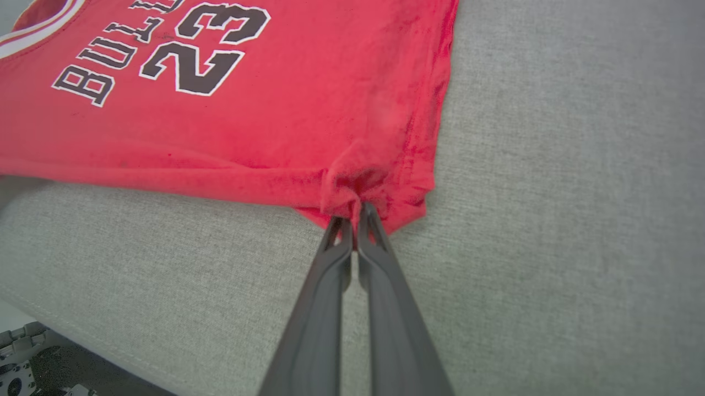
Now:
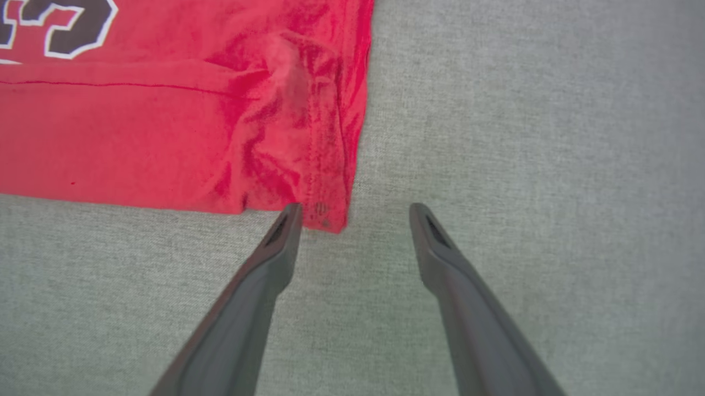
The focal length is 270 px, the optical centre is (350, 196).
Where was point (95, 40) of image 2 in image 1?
[252, 36]
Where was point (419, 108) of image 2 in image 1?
[491, 86]
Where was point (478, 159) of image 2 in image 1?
[547, 126]
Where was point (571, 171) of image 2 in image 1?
[642, 145]
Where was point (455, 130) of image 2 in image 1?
[524, 103]
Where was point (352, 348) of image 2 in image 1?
[419, 280]
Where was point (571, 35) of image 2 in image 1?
[629, 43]
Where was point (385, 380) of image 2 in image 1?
[451, 320]
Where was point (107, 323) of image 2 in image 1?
[211, 227]
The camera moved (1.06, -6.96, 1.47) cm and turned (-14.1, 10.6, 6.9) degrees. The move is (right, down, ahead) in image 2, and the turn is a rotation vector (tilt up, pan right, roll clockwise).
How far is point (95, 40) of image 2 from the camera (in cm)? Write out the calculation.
Same point in image 1: (252, 36)
Lens distortion: too large to triangulate
Depth: about 13.2 cm
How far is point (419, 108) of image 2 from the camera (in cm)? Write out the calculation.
Same point in image 1: (491, 86)
Lens distortion: small
With the camera's turn undone = (491, 86) rotated by (14.1, -10.6, -6.9) degrees = (429, -5)
Parallax in y = -5 - 108 = -113 px
Pixels from centre = -5 - 196 = -201 px
Depth = (focal length * move down - pixels from centre * move ahead) / parallax = (270 * (-6.96) - (-201) * 1.47) / (-113) = (-1879.2 - (-295.47)) / (-113) = -1583.73 / (-113) = 14.0 cm
